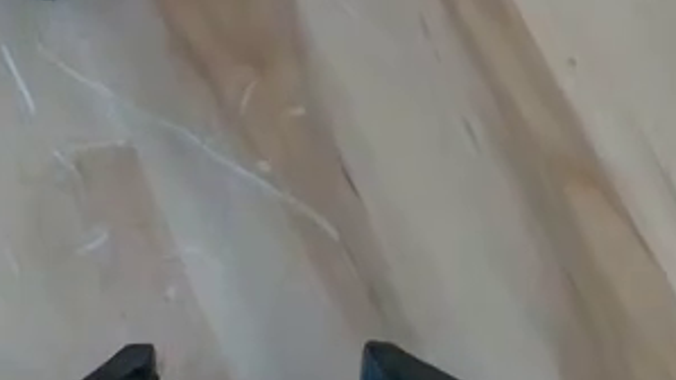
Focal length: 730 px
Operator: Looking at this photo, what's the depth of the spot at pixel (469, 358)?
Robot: 14.6 cm.
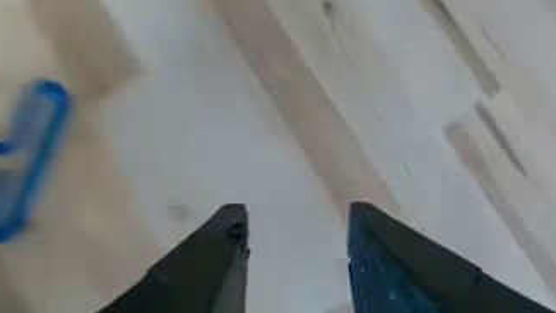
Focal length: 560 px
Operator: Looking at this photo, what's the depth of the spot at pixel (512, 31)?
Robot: 33.2 cm.
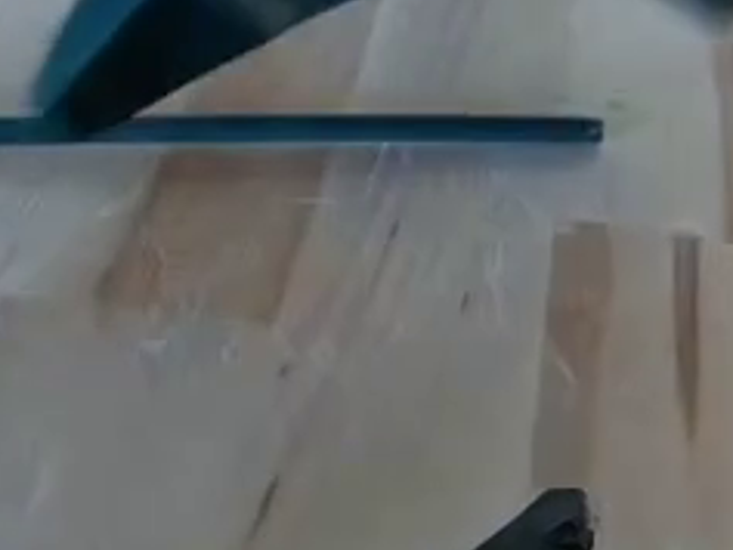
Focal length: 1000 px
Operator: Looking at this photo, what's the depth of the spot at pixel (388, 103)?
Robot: 21.2 cm.
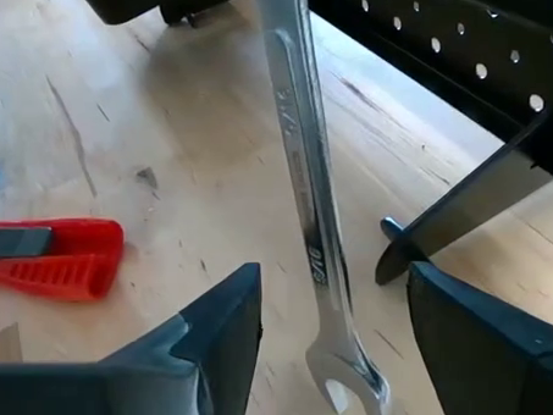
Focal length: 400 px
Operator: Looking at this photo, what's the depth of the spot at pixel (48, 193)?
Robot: 20.7 cm.
